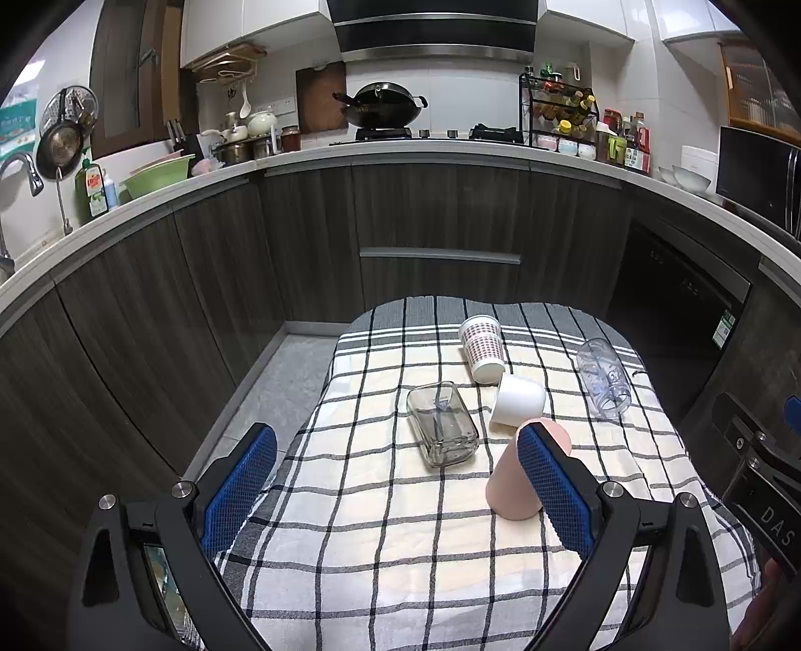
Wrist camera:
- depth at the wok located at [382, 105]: 892 millimetres
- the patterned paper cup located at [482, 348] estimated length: 113 millimetres
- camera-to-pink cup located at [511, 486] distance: 260 millimetres
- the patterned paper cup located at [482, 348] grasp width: 60 millimetres
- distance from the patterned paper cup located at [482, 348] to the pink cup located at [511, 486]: 227 millimetres
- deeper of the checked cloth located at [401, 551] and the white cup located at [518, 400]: the white cup
